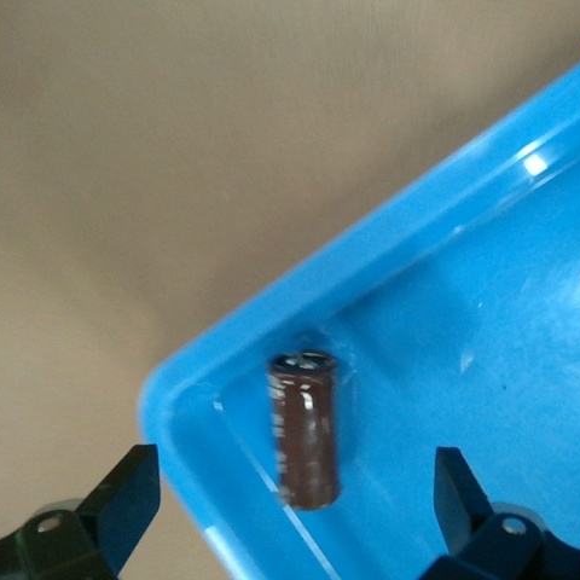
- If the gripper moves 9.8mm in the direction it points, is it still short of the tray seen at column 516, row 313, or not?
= yes
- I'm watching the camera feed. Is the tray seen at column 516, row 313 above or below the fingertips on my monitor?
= above
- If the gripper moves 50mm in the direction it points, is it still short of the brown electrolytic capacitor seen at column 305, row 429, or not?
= no
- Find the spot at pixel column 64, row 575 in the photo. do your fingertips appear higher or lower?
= higher
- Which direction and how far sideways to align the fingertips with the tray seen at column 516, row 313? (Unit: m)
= right 0.083
